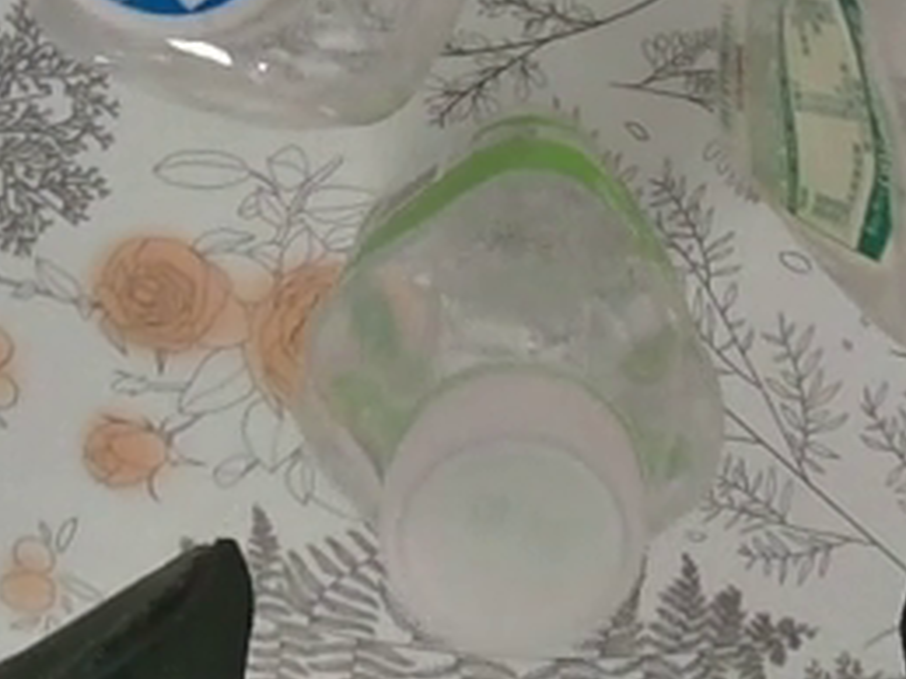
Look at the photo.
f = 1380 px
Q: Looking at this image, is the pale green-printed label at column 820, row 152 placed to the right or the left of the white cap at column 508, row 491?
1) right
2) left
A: 1) right
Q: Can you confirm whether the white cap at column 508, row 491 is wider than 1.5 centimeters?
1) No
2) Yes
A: 2) Yes
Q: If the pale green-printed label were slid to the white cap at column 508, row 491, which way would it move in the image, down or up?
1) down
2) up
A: 1) down
